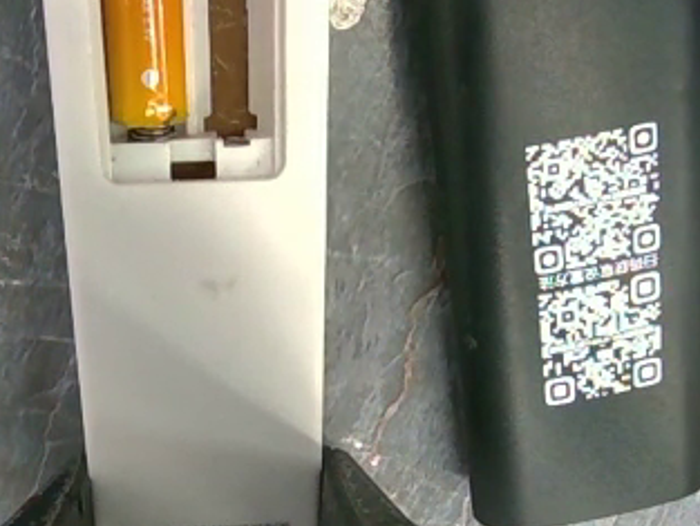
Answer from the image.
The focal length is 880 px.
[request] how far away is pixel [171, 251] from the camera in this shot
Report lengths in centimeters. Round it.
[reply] Estimated at 12 cm.
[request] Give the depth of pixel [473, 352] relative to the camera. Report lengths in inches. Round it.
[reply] 5 in from the camera.
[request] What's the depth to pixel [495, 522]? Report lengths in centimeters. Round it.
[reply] It's roughly 15 cm from the lens.
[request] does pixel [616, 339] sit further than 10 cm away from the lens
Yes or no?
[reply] Yes
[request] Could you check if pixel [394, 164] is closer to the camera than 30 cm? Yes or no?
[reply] Yes
